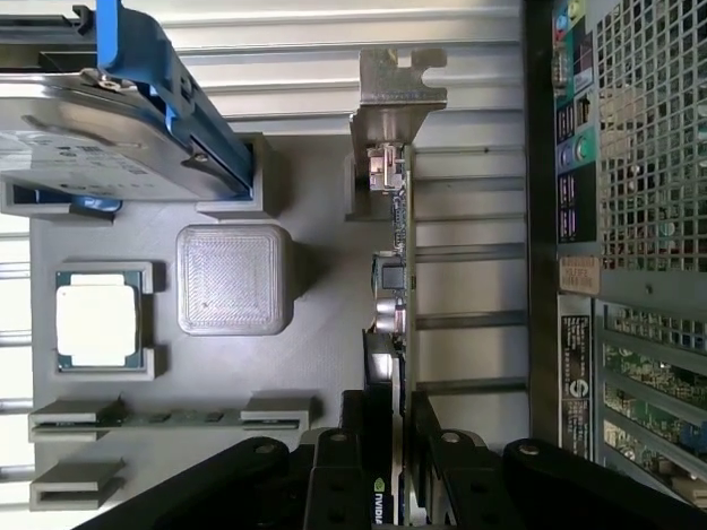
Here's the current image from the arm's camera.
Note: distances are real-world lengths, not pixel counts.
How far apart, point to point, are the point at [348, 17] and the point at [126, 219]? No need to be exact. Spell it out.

Seventeen centimetres.

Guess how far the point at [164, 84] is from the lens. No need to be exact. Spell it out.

Eleven centimetres.

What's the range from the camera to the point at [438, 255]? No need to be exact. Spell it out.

Twenty-six centimetres.

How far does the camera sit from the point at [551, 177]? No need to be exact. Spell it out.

Twenty-four centimetres.

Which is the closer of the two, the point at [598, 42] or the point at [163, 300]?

The point at [598, 42].

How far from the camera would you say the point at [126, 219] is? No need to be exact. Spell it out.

Twenty-five centimetres.

